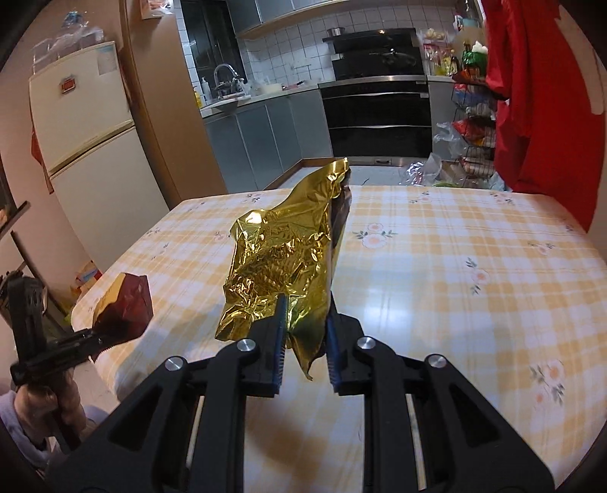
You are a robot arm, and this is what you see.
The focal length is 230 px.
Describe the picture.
A black gripper holds a shiny gold foil wrapper over a table with a checked floral cloth in a kitchen, while a hand at the left holds another gripper with a dark red item.
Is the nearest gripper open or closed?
Mostly closed, on a wrapper
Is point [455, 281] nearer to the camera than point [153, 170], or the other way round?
point [455, 281]
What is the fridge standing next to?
A tall brown panel
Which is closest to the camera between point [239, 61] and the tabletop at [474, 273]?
tabletop at [474, 273]
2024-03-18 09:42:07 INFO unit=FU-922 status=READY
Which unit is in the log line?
FU-922
